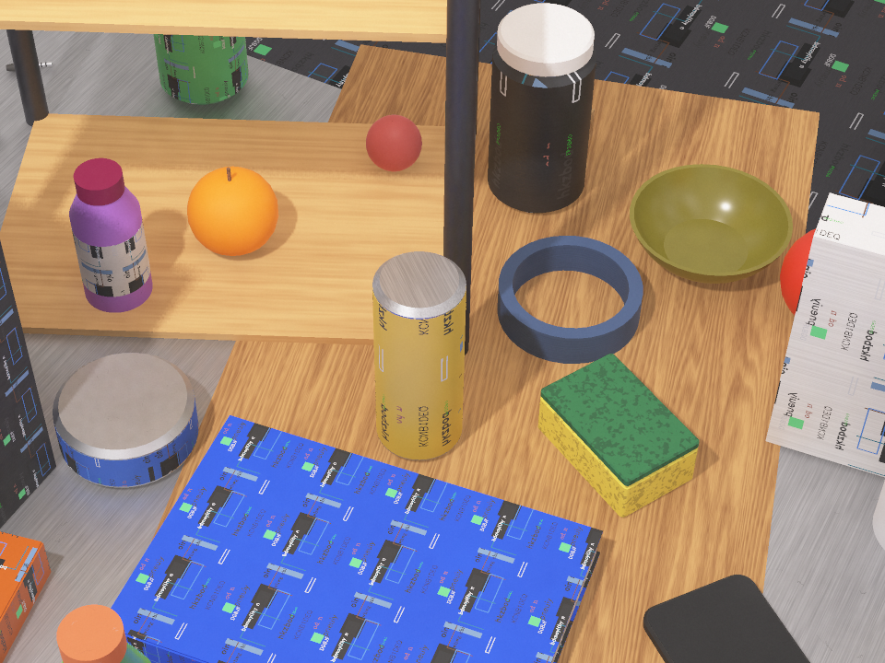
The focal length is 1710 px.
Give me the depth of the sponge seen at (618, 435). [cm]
101.4 centimeters
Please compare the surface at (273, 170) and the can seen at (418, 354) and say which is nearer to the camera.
the can seen at (418, 354)
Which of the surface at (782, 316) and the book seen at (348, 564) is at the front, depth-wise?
the book seen at (348, 564)
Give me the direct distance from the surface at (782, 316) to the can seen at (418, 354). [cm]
28.9 centimeters
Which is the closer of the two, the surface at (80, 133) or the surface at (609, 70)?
the surface at (80, 133)
